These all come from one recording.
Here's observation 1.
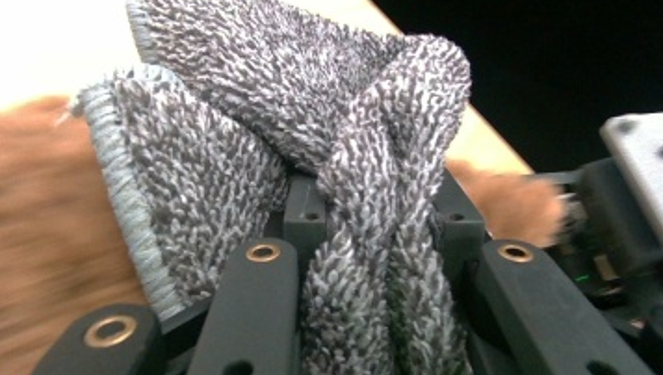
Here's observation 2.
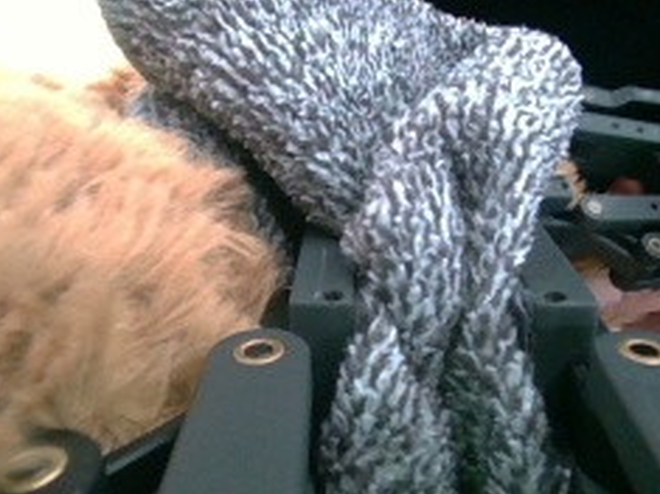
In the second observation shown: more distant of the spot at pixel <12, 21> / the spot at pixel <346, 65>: the spot at pixel <12, 21>
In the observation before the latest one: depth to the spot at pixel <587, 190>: 0.15 m
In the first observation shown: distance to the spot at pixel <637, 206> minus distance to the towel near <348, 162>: 0.06 m
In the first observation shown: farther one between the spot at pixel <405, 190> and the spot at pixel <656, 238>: the spot at pixel <656, 238>
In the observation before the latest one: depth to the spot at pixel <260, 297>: 0.06 m
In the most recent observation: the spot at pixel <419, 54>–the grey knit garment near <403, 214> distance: 0.03 m
